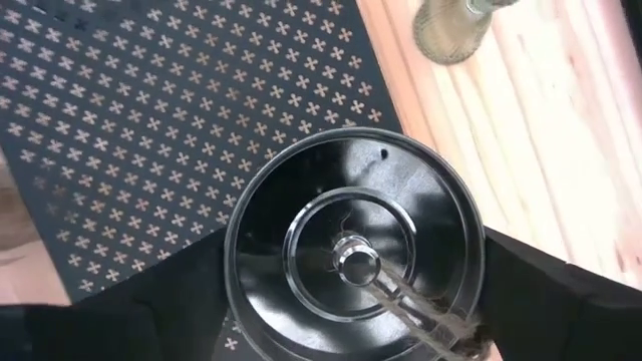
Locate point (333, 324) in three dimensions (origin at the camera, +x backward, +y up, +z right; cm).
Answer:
(-9.6, -4.2, 0.5)

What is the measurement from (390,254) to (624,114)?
38.9 centimetres

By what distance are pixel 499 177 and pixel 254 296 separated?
31.5cm

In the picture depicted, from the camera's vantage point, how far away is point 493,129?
1.076ft

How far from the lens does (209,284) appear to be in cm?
8.2

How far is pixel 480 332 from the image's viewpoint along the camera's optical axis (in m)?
0.088

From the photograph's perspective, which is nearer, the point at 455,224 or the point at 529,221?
the point at 455,224

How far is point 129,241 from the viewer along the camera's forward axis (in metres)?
0.187

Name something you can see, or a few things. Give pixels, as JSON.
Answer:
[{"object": "olive-green glass holder", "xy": [452, 24]}]

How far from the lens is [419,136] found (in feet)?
1.069

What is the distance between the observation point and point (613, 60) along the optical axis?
32.8 cm

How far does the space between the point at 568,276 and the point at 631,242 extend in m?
0.389

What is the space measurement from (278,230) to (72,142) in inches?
6.29

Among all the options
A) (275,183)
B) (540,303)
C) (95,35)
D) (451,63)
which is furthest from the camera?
(451,63)

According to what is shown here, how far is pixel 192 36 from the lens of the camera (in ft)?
0.597

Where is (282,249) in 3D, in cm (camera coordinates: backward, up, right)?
(-9.4, -1.9, -1.0)

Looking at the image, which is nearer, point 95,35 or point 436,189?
point 436,189

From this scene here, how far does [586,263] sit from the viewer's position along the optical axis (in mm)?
339
